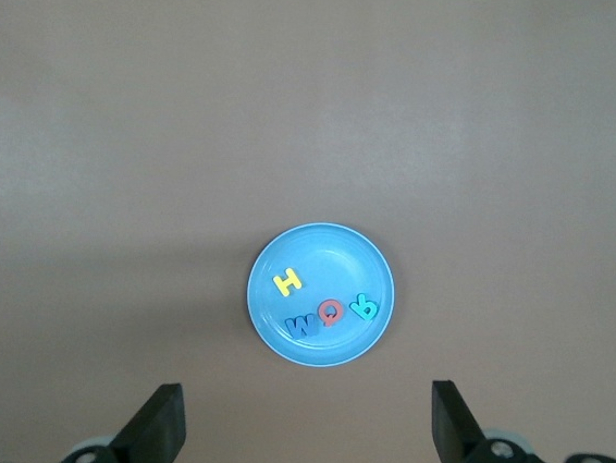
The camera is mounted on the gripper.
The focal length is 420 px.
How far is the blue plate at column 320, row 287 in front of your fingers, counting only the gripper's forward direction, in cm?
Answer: About 41.5 cm.
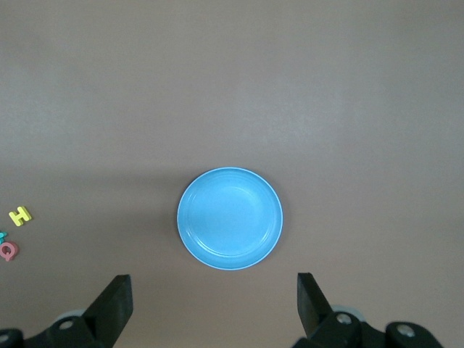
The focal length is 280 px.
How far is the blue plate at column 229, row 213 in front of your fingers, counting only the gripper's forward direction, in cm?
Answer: About 37.4 cm.
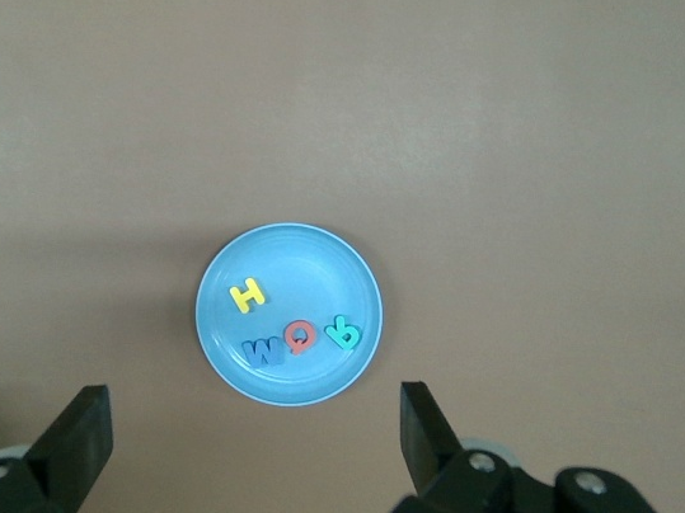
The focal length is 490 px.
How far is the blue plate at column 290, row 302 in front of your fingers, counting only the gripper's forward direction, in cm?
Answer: About 36.6 cm.
